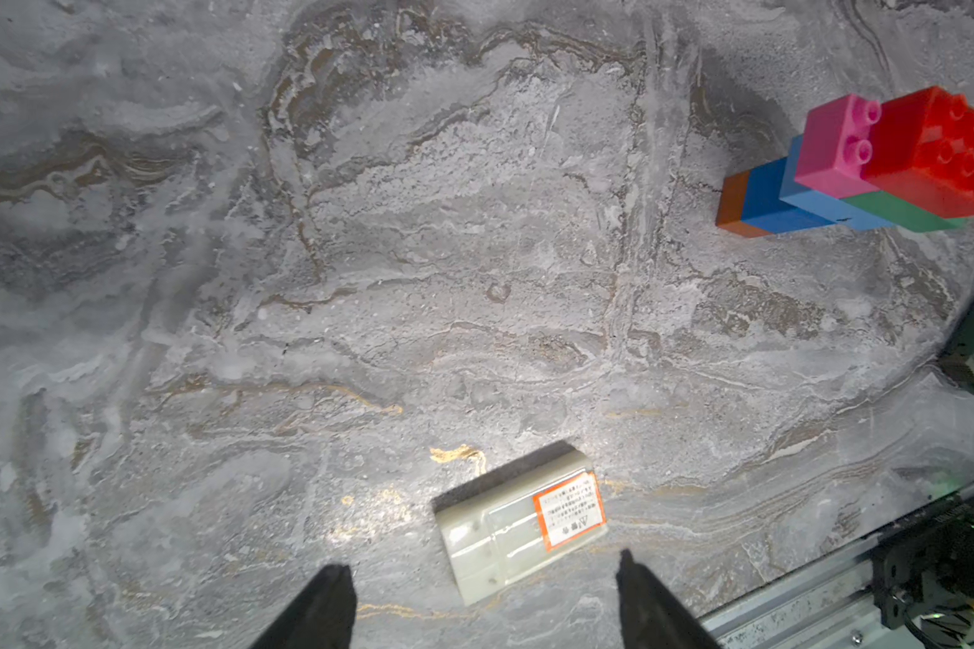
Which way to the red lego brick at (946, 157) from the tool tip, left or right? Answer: Hmm, right.
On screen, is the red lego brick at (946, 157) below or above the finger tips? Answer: In the 2D image, the red lego brick at (946, 157) is above the finger tips.
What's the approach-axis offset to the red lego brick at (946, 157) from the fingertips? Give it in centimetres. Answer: 13 centimetres from the fingertips.
